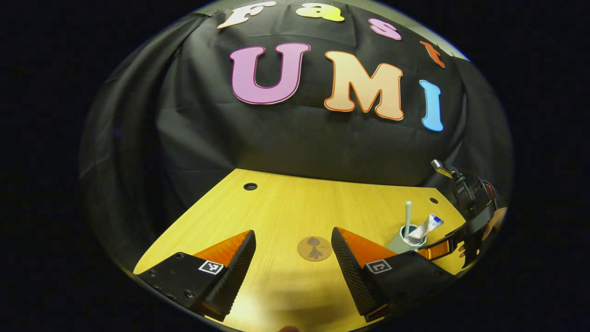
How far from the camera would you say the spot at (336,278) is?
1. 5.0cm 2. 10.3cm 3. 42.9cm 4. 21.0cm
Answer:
4
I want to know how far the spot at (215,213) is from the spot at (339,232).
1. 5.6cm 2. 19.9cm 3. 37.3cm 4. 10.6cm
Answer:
3
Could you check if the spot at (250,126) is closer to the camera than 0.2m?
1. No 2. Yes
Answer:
1
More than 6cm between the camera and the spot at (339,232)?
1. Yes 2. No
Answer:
1
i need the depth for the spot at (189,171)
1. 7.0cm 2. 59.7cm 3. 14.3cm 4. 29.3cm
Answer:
2
